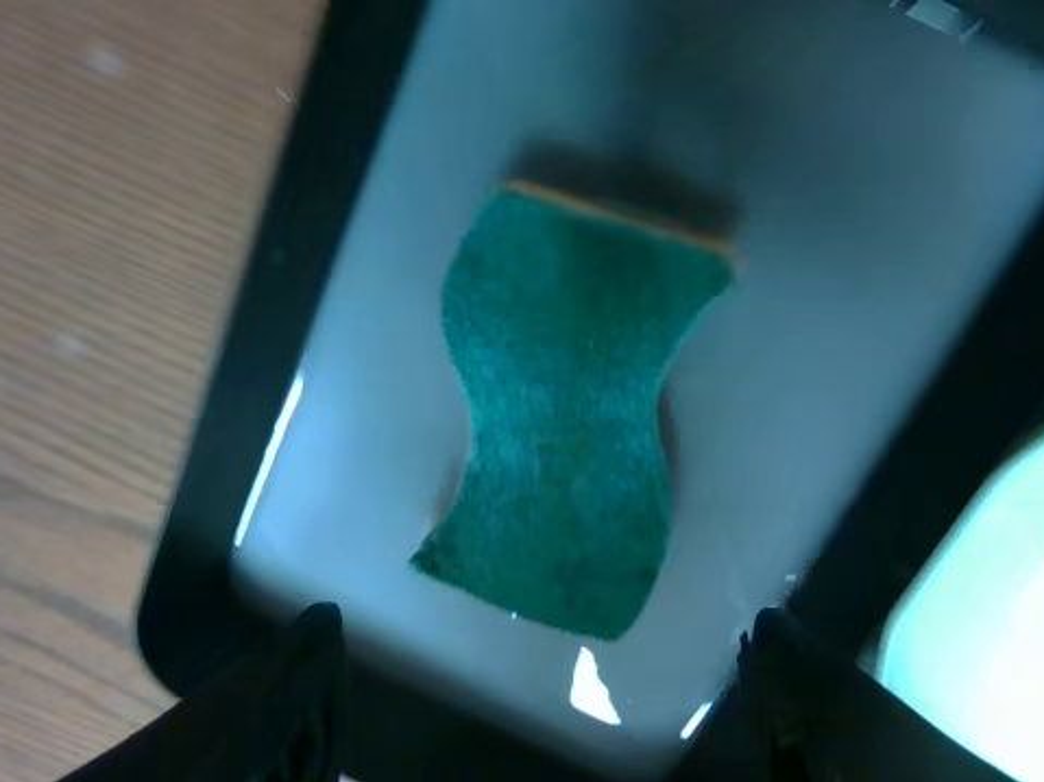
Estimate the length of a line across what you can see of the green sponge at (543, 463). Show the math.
Actual size ≈ 11.3 cm
Endpoints: (508, 609), (605, 211)
Apparent size = √((605 - 508)² + (609 - 211)²) = 410 px
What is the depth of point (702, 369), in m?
0.208
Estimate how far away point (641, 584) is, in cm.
19.9
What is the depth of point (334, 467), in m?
0.232
